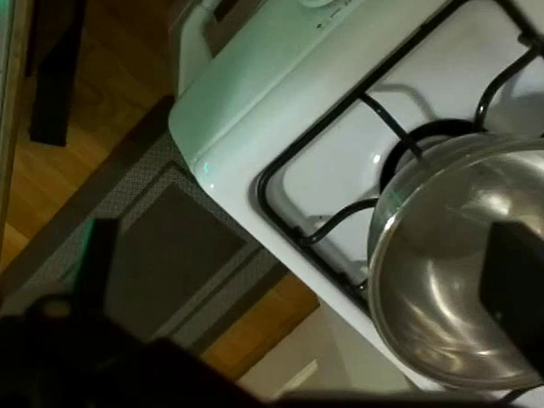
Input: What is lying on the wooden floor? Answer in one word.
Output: Mat
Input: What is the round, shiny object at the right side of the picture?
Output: It is a silver metal pot or pan.
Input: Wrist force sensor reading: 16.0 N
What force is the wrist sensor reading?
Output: The wrist force sensor reads 16.0 N.
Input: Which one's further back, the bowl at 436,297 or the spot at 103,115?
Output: spot at 103,115
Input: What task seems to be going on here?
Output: The gripper seems to be handling or reaching for a metal pot on a gas stove.
